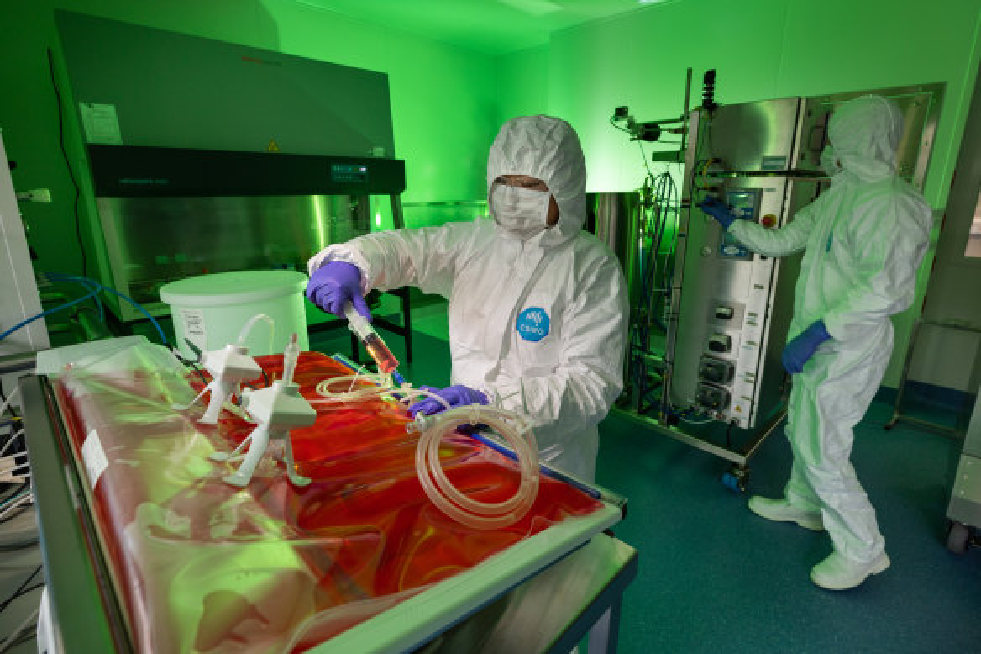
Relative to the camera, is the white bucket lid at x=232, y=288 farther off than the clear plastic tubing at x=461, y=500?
Yes
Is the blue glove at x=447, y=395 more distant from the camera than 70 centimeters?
Yes
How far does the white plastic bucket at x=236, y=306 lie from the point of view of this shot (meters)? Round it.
Approx. 1.22 meters
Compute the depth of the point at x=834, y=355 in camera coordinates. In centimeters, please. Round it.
Approx. 181 centimeters
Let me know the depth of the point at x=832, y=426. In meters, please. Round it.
Approx. 1.83 meters
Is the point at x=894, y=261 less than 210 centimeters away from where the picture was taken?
Yes
